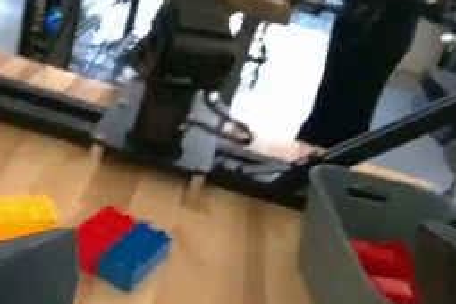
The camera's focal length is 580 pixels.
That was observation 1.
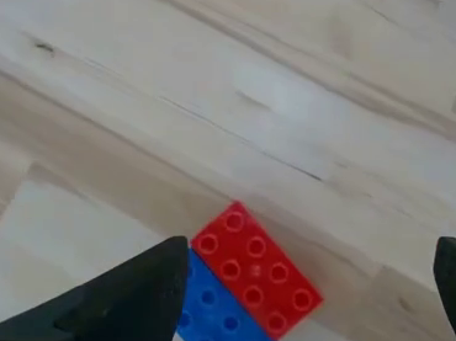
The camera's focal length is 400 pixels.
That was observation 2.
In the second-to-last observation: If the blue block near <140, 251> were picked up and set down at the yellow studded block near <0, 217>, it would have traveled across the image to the left.
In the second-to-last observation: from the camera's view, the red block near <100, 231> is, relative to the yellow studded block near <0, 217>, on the right.
